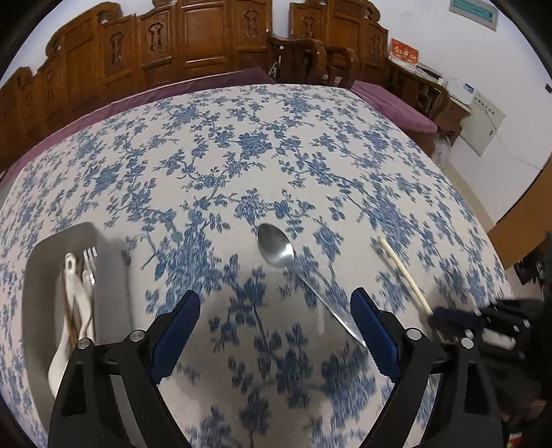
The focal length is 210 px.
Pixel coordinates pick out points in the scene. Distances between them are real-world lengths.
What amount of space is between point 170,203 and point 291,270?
5.93 inches

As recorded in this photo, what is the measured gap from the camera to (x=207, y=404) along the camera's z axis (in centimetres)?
11.8

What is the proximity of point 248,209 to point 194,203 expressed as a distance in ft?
0.198

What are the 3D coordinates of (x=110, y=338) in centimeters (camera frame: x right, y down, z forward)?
(-14.8, 9.3, 12.9)

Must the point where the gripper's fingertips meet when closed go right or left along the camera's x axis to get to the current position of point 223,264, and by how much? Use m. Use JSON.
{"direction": "left", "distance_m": 0.047}

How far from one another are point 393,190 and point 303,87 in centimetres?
39.8

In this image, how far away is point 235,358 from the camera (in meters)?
0.142

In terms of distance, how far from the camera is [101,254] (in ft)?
0.561

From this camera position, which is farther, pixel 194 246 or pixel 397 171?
pixel 397 171

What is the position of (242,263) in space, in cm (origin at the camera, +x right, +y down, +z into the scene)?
(-3.0, 2.6, 18.7)

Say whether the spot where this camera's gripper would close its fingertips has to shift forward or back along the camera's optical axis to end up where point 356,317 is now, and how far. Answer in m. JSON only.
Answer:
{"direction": "back", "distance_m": 0.023}

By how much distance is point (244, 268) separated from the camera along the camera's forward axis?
185 mm

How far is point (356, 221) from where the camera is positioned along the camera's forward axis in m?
0.225

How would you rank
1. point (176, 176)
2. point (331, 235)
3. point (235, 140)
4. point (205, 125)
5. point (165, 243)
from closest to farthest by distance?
point (165, 243), point (331, 235), point (176, 176), point (235, 140), point (205, 125)

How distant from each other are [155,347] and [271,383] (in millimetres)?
106

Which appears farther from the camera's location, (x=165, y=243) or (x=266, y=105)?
(x=266, y=105)

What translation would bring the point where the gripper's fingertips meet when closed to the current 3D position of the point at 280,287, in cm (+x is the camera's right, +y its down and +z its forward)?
(0.5, 1.1, 4.7)

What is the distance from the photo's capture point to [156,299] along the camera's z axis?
0.523 feet

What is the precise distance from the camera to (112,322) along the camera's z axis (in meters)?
0.138

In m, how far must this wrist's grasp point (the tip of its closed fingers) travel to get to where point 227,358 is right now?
0.073

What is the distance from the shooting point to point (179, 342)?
0.279 ft

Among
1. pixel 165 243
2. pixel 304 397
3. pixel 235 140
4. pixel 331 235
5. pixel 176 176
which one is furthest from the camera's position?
pixel 235 140

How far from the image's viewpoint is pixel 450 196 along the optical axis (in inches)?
11.18

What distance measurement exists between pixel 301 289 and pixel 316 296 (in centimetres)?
1.4

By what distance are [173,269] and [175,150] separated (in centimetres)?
18.8

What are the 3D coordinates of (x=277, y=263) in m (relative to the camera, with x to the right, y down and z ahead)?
(0.002, 0.026, 0.190)

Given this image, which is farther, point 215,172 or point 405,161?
point 405,161
